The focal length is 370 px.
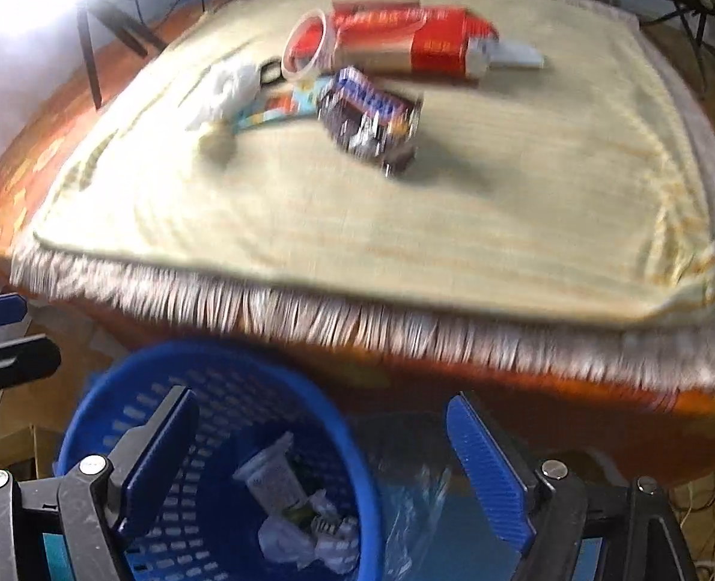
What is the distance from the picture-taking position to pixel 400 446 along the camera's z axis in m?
0.402

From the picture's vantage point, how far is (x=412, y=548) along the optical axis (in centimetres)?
34.4

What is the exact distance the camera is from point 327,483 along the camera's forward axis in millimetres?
383

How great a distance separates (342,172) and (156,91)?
0.876ft

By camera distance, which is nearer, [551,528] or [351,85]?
[551,528]

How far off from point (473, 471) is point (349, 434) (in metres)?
0.107

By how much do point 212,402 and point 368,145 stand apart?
25.8cm

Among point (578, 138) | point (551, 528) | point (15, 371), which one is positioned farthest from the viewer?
point (578, 138)

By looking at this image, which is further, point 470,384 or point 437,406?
point 437,406

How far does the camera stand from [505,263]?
16.4cm

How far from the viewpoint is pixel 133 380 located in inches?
9.36

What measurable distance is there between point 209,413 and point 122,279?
0.181 meters

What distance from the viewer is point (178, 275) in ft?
0.630

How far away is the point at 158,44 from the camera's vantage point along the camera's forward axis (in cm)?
36.9

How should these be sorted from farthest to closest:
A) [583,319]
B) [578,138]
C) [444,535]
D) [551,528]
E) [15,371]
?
[444,535] → [578,138] → [583,319] → [15,371] → [551,528]

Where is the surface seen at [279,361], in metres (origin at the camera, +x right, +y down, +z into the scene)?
(-0.045, 0.042, 0.212)

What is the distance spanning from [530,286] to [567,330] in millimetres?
27

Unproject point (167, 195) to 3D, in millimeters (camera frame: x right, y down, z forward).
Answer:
(-128, -66, 223)

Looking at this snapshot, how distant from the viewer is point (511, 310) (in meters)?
0.150

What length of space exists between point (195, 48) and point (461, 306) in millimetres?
438

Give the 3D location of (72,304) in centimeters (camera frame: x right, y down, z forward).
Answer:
(-20.8, 1.0, 21.3)

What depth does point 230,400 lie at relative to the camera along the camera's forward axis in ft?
1.039

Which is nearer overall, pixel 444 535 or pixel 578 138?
pixel 578 138
